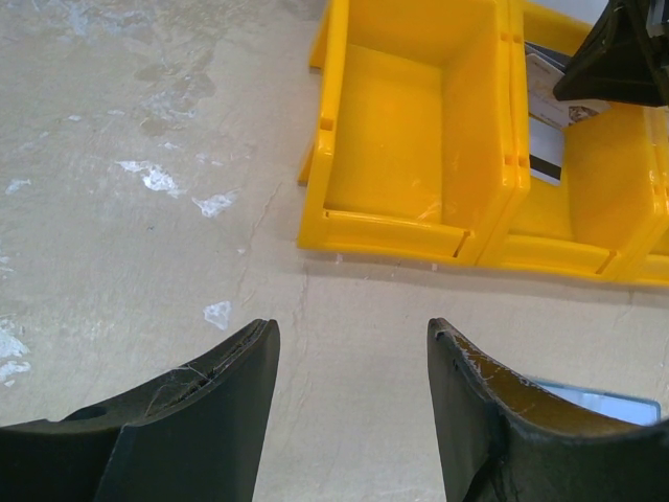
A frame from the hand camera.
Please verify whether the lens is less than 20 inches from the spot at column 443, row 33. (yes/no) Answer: yes
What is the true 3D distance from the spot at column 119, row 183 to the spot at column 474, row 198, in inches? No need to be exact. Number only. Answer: 9
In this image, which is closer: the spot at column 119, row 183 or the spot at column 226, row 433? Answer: spot at column 226, row 433
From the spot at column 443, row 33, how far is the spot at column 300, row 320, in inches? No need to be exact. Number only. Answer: 9
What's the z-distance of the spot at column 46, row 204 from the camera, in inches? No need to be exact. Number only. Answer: 11
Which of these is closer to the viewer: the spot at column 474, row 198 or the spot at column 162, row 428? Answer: spot at column 162, row 428
